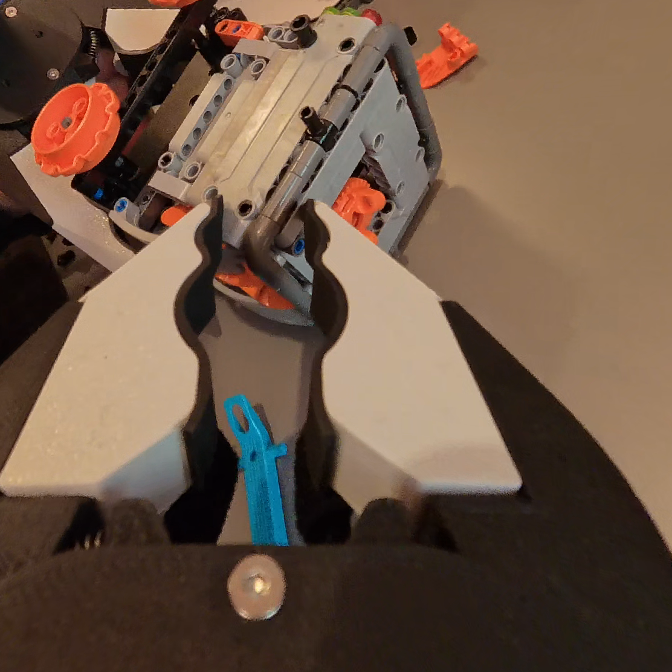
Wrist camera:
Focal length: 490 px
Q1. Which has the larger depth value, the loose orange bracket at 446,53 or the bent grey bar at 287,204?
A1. The farther one is the loose orange bracket.

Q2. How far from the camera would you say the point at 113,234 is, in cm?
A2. Roughly 20.4 centimetres from the viewpoint.

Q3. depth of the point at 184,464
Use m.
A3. About 0.073 metres from the camera.

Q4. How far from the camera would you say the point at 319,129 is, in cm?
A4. 14.1 centimetres or so.

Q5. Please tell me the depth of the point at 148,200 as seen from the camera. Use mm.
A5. Depth: 166 millimetres.

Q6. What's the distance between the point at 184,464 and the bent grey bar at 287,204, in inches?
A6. About 3.5 inches.

